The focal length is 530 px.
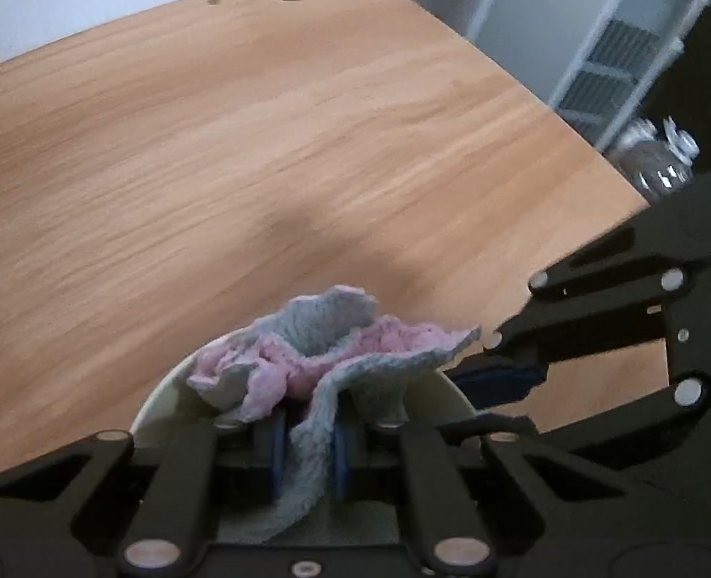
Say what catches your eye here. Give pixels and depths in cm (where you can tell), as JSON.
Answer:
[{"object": "bowl", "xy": [161, 408]}, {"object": "wooden table", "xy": [97, 181], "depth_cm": 24.8}]

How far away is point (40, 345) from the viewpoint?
0.20 meters

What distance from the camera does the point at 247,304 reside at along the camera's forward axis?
0.24 metres

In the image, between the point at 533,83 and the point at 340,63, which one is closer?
the point at 340,63

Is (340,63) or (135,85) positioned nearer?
(135,85)

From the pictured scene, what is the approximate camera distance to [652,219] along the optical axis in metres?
0.15

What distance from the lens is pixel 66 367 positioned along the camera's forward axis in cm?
19.9

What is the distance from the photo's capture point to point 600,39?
16.80 inches

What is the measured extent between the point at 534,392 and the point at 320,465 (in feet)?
0.58

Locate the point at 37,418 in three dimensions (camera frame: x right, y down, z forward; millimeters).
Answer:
(-128, 54, 185)

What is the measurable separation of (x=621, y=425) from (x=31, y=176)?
278 millimetres

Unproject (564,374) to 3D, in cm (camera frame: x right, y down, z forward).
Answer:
(11.2, 4.5, 26.8)

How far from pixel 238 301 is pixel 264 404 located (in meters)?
0.13

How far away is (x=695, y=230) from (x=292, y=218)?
7.50 inches

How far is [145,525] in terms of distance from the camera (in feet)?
0.20

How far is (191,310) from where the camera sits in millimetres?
229

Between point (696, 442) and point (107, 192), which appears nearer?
point (696, 442)

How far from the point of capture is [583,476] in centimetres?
7.8
